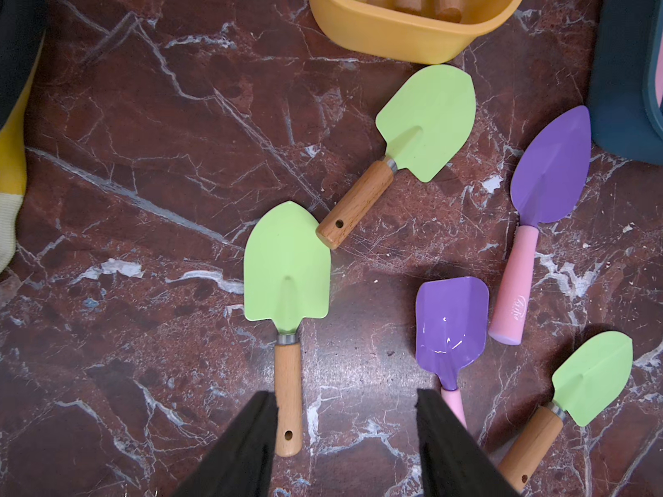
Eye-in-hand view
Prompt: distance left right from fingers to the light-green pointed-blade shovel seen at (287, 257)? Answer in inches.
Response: left 2.0 inches

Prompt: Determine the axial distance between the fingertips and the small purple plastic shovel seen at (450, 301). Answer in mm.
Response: 139 millimetres

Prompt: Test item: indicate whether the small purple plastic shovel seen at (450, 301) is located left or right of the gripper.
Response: right

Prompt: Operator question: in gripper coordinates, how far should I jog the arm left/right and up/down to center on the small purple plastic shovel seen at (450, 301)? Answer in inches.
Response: right 3.7 inches / down 2.5 inches

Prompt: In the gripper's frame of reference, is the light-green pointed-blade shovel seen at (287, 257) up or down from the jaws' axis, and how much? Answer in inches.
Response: down 1.2 inches

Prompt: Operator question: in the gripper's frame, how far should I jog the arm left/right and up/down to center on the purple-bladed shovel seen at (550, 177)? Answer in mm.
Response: right 197 millimetres / up 24 millimetres

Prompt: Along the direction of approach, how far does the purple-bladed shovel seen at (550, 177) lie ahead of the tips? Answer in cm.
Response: 20.5 centimetres

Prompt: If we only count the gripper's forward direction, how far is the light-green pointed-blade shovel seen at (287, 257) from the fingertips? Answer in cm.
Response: 15.2 centimetres

